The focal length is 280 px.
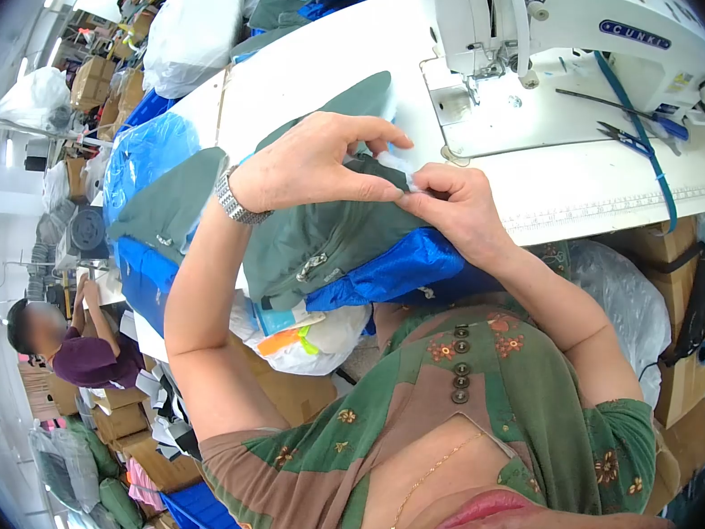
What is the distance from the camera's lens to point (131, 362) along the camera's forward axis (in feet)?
2.762

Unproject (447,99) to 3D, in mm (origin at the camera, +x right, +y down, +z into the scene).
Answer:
(134, -227, 320)

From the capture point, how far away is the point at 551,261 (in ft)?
1.345

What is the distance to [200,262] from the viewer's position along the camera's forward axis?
7.77 inches

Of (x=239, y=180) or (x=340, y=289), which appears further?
(x=340, y=289)

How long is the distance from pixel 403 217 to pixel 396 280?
0.251 ft

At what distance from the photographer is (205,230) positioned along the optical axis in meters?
0.185

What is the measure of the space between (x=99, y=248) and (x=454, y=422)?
0.988 metres

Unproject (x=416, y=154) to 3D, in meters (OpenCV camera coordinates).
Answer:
(0.087, -0.146, 0.344)

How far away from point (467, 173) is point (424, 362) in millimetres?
168

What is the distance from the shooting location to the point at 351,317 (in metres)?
0.626

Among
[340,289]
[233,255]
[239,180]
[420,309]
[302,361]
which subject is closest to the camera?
[239,180]

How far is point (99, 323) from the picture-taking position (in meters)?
0.726

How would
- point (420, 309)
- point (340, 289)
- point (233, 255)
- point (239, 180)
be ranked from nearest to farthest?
1. point (239, 180)
2. point (233, 255)
3. point (340, 289)
4. point (420, 309)

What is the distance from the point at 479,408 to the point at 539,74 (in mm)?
420

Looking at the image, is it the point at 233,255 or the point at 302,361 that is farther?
the point at 302,361

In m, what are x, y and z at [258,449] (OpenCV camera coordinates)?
(-0.076, 0.154, 0.182)

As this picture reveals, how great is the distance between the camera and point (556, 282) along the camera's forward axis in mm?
217

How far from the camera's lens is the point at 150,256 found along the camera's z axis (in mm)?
496

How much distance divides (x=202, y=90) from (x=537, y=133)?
698mm

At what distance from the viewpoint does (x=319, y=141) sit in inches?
6.61

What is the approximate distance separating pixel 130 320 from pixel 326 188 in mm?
1016

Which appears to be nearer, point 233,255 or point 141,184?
point 233,255
